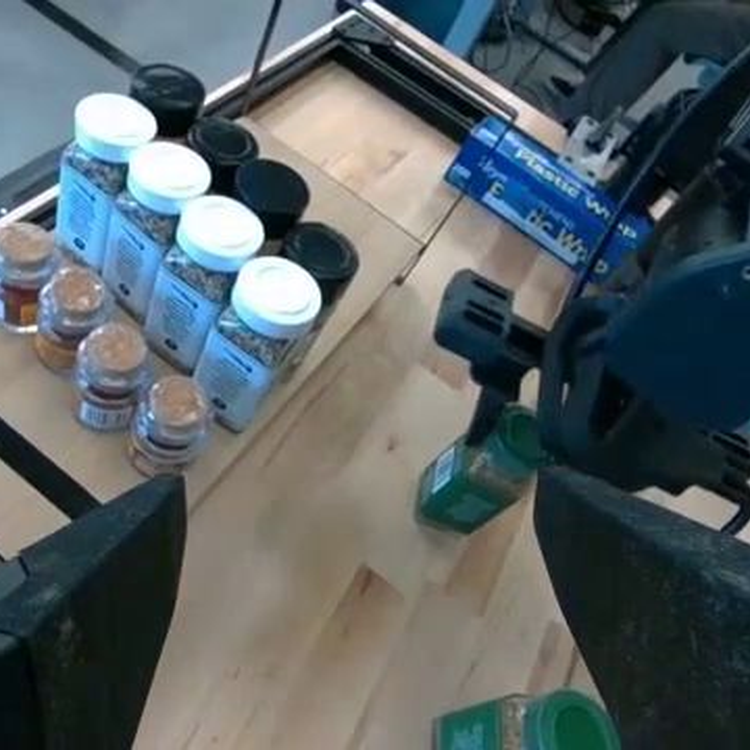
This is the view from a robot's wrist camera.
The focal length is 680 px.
Measured sideways from the fingers, the position of the white-topped jar at <113, 121> is 11.1 cm left.
To bring the jaws onto the white-topped jar at <113, 121> vertically in the wrist view, the gripper should travel 6.3 cm up.
Measured sideways from the fingers, the position of the green jar at <476, 482> is 10.3 cm right.
